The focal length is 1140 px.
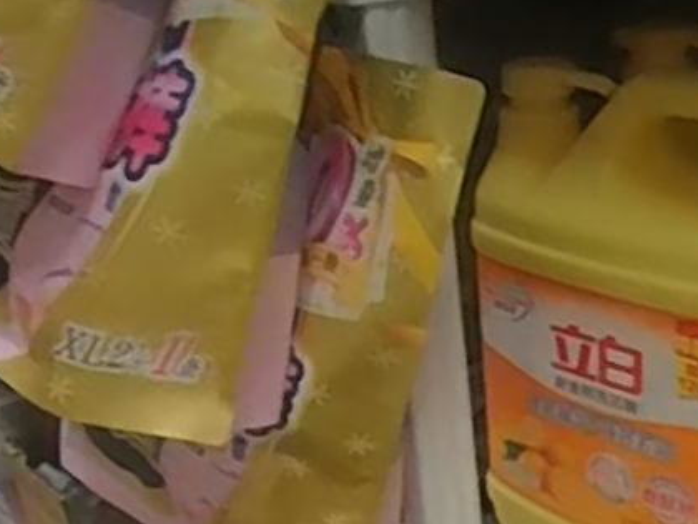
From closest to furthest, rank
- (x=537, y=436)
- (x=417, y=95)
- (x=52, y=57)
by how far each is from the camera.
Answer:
(x=52, y=57) → (x=417, y=95) → (x=537, y=436)

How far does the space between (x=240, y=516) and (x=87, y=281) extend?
0.129 meters

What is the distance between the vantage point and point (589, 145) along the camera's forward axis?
1.403ft

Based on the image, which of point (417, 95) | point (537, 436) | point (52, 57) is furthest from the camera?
point (537, 436)

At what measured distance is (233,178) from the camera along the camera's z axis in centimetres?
37.8

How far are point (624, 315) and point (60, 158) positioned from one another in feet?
0.676

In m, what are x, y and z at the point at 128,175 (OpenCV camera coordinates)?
(-0.073, -0.028, 0.385)

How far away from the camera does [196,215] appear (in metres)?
0.378

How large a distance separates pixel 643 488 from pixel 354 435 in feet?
0.372

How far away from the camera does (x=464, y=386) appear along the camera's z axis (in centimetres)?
50.7

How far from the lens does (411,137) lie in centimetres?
41.0

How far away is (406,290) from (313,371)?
5.0 cm

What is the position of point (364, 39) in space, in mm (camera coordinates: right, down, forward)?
(6, -85, 439)

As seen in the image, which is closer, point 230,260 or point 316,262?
point 230,260

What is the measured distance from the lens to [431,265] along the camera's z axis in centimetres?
41.1

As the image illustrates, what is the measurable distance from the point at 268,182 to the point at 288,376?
0.087m

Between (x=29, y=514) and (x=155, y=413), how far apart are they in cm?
101.1

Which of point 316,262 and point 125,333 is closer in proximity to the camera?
point 125,333

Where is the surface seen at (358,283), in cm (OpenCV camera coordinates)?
(0.3, 0.8, 42.0)

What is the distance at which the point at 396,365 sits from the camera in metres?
0.426

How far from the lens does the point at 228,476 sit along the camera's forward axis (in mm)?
455

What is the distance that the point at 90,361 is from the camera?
0.384m

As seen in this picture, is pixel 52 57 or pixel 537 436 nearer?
pixel 52 57
